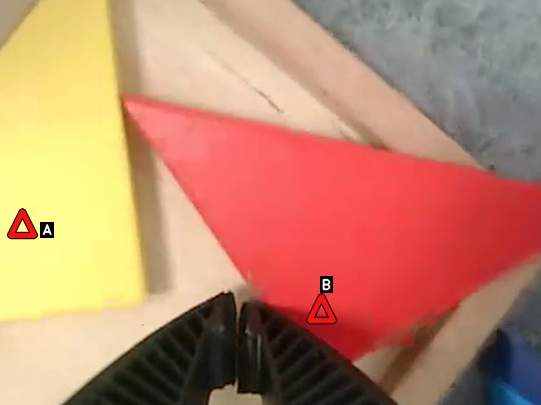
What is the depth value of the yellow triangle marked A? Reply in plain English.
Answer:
About 11.4 centimetres from the camera.
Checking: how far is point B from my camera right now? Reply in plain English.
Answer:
Roughly 12.4 centimetres from the viewpoint.
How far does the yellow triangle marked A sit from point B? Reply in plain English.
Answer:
Around 6.2 centimetres, point to point.
